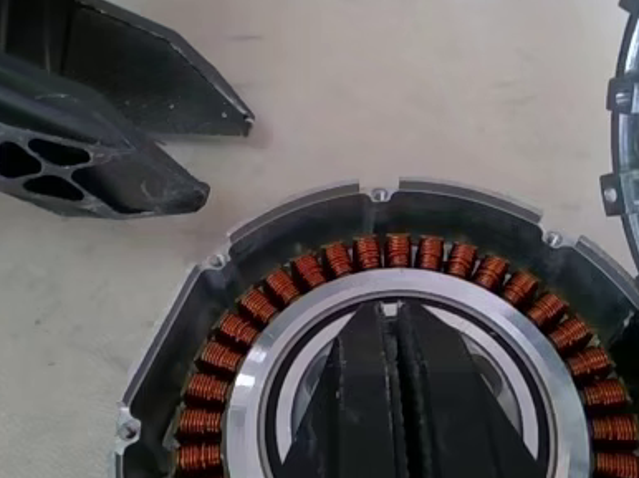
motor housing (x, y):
[295, 282]
